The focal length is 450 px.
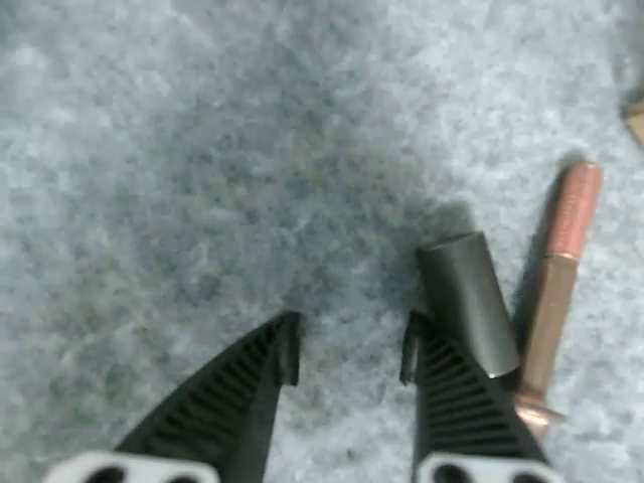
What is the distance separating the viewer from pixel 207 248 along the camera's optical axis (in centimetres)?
11.7

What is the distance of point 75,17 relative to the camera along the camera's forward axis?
11.7cm

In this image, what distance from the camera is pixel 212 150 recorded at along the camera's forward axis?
118 mm

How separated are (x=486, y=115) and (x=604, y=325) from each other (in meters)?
0.067

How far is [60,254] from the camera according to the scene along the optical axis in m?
0.114

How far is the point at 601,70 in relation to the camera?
5.12 inches

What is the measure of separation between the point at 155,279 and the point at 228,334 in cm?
2.3

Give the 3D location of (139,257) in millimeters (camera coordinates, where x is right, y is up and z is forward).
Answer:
(-50, -4, 116)

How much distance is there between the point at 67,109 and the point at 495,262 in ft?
0.390

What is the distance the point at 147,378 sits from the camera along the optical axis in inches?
4.52

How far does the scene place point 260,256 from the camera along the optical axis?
118 mm

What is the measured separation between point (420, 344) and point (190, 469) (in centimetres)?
5.9

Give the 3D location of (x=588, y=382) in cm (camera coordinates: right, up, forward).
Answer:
(7.0, -3.9, 12.6)

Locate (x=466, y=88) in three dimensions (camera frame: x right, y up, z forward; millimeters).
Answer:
(36, 43, 126)

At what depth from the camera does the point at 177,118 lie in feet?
0.387

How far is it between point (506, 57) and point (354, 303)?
3.17 inches

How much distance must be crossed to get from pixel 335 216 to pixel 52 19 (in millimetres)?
88

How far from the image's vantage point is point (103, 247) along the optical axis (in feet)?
0.377
